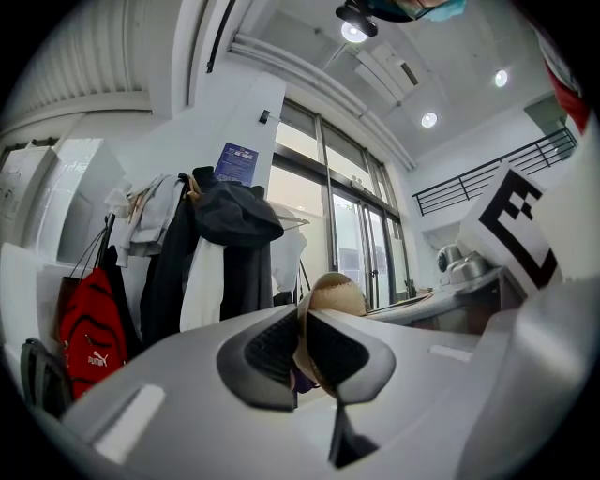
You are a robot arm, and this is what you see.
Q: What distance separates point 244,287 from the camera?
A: Around 54.6 cm.
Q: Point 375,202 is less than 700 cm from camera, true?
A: Yep.
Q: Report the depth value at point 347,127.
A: Around 302.5 cm.
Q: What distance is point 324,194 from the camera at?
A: Around 204.3 cm.
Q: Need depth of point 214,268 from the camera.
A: Around 44.7 cm.
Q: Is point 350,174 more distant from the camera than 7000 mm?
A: Nope.
